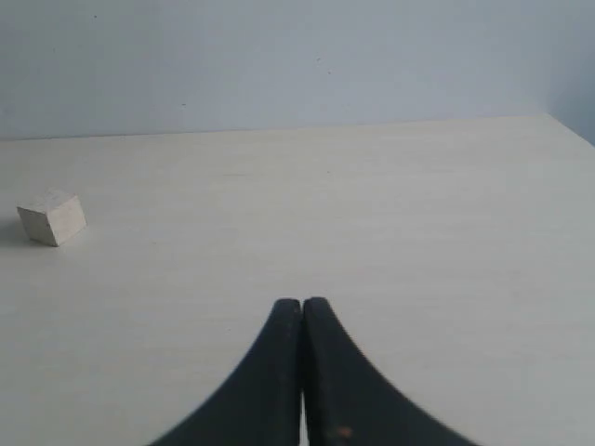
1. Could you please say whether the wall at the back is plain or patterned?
The wall at the back is plain.
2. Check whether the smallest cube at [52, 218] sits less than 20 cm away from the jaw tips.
No
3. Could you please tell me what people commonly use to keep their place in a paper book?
A bookmark
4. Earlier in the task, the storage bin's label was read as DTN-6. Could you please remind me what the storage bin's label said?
The storage bin's label said DTN-6.
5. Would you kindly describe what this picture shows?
A small beige block sits at the left of a wide, pale, mostly empty surface in front of a grey-blue wall, with a dark pointed shape at the bottom edge.
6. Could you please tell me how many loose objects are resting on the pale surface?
There is one loose object on the surface.
